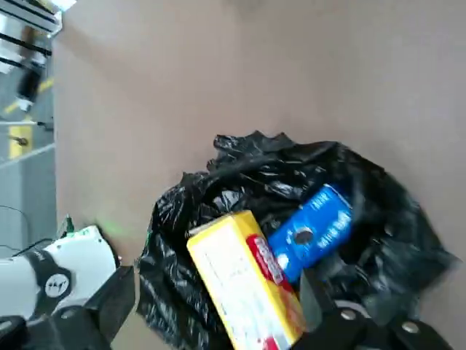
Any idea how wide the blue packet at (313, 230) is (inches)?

2in

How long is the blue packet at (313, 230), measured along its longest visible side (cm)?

11cm

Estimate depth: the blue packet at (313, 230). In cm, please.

31cm

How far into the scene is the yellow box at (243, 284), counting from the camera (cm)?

32cm

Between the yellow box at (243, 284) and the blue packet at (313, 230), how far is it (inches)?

4in

